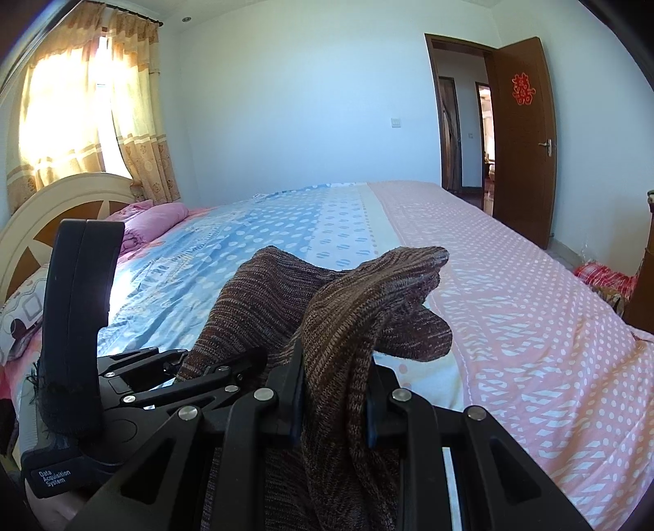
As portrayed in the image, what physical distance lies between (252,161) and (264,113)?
1.655ft

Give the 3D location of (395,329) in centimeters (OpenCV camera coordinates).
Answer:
(3.5, 2.5, 12.9)

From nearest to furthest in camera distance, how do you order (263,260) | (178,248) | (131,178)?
(263,260) → (178,248) → (131,178)

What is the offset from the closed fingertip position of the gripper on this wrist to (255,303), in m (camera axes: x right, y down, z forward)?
(-0.057, -0.020, 0.053)

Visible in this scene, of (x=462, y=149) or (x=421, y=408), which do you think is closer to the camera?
(x=421, y=408)

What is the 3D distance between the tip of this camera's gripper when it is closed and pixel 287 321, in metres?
0.064

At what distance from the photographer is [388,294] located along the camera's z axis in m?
0.107

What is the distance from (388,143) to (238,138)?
4.775 ft

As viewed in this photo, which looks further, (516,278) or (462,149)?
(462,149)

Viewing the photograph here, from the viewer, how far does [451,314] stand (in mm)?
339

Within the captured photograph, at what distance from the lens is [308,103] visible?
1913mm

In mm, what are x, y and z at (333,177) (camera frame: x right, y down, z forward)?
(39, -990, 2248)

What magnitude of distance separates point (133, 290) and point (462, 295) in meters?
0.813

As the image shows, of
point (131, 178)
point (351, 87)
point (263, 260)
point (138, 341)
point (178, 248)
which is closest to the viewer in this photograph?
point (263, 260)

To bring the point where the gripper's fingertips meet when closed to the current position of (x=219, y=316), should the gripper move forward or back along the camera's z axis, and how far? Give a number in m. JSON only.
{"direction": "forward", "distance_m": 0.036}

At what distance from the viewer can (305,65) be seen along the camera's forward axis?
1.709 metres

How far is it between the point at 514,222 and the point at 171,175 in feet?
11.132

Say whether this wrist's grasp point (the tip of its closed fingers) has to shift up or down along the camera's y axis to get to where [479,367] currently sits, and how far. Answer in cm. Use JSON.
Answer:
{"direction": "down", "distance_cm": 6.5}

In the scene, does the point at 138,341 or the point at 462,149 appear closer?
the point at 138,341

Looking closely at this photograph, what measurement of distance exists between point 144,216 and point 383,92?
2.200 m

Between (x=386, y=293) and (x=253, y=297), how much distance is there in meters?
0.113

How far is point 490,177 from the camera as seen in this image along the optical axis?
140.32 inches

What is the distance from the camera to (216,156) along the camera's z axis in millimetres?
2156

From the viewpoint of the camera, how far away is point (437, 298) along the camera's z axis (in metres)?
0.381

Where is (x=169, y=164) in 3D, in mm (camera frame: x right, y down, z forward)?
(-1392, -1017, 1688)

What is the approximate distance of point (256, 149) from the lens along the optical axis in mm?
2134

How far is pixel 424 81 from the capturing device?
1.710 metres
